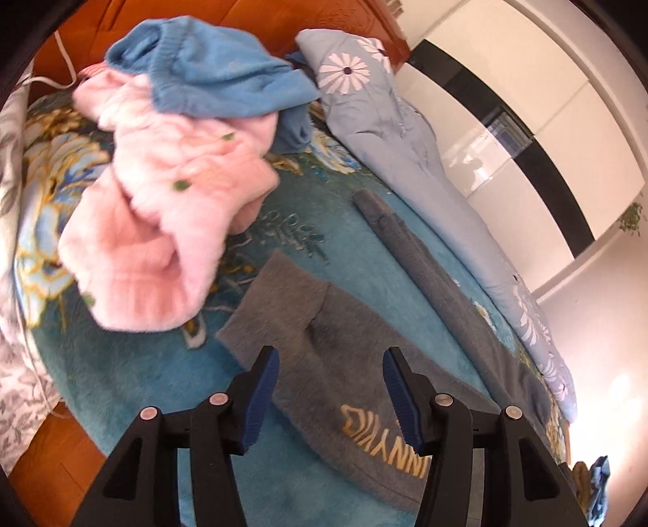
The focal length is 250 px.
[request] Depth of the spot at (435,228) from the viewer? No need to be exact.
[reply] roughly 60 centimetres
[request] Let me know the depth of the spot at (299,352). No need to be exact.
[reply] roughly 16 centimetres
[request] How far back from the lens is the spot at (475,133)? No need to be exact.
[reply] roughly 132 centimetres
